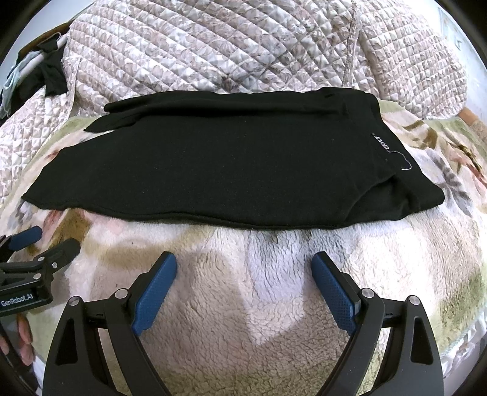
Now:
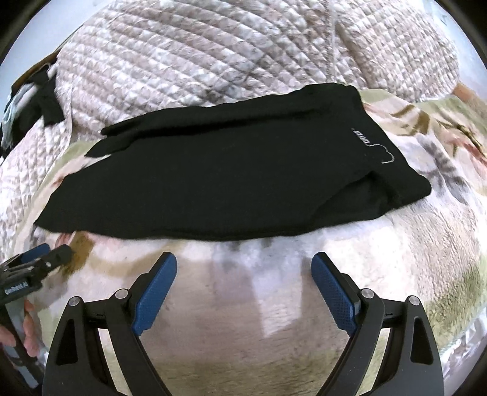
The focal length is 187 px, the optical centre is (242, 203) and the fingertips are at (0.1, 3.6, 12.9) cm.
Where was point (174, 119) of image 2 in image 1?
[187, 100]
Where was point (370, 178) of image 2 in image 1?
[391, 183]
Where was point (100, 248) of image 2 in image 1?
[98, 230]
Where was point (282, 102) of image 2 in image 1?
[300, 99]
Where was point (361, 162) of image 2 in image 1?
[382, 166]
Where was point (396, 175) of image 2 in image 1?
[415, 181]
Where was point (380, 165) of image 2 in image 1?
[400, 171]
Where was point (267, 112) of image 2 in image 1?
[284, 106]
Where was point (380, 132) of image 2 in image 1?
[396, 141]
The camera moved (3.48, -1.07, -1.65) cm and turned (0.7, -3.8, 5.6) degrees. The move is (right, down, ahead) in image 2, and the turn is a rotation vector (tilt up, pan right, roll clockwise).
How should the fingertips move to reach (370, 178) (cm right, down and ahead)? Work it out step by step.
Same point in image 1: (391, 183)
Lens distortion: too large to triangulate
Depth by eye ≈ 15.2 cm
Right of the camera ≈ 12.7 cm
Down from the camera ≈ -2.5 cm
Offset = (right, down, depth) − fingertips = (12.7, -2.5, 15.2) − (0.1, 3.6, 12.9) = (12.6, -6.1, 2.3) cm
Is that point where the fingertips would close? no
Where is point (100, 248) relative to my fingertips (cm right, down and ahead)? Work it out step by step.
Same point in image 1: (98, 230)
Lens distortion: too large to triangulate
Depth by eye ≈ 15.0 cm
Right of the camera ≈ -14.8 cm
Down from the camera ≈ 4.6 cm
Offset = (right, down, depth) − fingertips = (-14.8, 4.6, 15.0) − (0.1, 3.6, 12.9) = (-14.9, 1.0, 2.1) cm
Is that point where the fingertips would close? no
